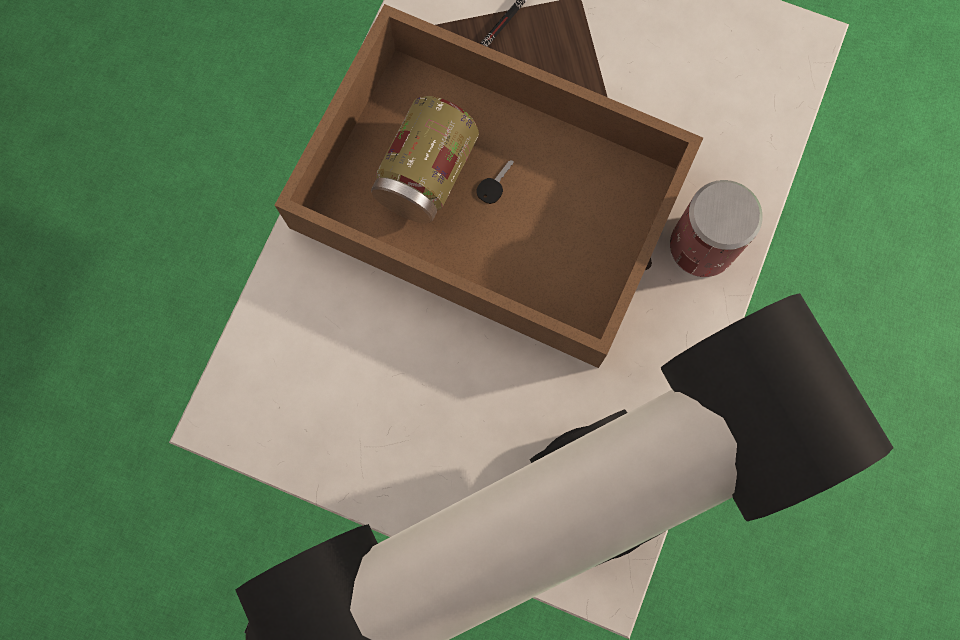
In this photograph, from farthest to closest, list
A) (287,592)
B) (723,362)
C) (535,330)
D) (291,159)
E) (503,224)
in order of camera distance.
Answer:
1. (291,159)
2. (503,224)
3. (535,330)
4. (287,592)
5. (723,362)

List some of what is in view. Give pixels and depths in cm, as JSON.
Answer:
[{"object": "key", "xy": [492, 186], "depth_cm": 105.3}, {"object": "jar", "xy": [425, 159], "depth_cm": 98.0}]

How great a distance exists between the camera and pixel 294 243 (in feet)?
3.432

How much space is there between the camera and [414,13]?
111.1 centimetres

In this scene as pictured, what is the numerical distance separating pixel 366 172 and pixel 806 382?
0.632 m

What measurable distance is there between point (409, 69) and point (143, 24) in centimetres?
121.6

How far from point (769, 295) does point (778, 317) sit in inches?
54.54

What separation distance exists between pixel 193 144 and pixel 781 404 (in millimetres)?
1684

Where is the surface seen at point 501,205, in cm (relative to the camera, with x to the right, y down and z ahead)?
(2.4, -12.9, 105.1)

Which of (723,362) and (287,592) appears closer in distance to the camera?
(723,362)

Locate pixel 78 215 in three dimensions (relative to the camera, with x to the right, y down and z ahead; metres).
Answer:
(-0.841, -0.219, 1.948)

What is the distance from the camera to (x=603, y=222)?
3.431 ft

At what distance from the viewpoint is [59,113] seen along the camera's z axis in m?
2.002

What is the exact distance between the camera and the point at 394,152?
990mm

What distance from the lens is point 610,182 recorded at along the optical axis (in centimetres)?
105.7

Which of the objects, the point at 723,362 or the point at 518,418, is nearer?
the point at 723,362

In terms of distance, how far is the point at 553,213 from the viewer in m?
1.049

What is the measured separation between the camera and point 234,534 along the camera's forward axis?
1797 millimetres
